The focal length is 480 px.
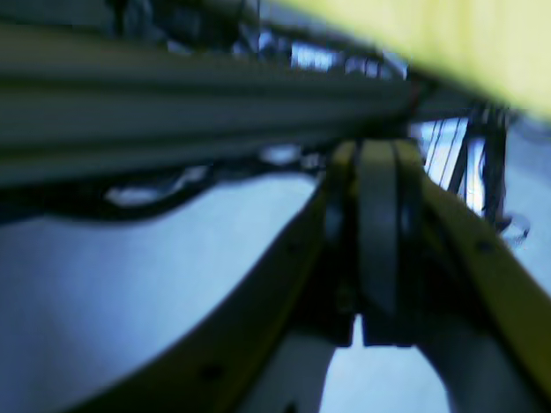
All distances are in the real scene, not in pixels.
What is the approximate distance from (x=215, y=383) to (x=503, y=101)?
18.3cm

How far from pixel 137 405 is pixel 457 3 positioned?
0.196m

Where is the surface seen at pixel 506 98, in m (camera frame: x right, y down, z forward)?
(0.097, -0.046, 0.189)

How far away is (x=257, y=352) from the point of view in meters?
0.064

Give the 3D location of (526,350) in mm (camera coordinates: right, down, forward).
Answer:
(32, 18, 56)

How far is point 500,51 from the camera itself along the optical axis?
0.187m

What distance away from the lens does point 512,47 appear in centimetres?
18.4

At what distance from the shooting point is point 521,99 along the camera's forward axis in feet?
0.608

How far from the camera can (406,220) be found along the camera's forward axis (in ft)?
0.291

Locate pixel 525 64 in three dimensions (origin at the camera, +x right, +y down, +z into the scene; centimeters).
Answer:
(10.3, -5.9, 18.2)

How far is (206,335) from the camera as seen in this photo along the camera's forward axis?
0.225 feet

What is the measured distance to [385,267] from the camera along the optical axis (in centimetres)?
9.1

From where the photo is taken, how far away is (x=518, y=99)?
0.610 feet

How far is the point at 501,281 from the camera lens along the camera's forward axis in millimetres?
70
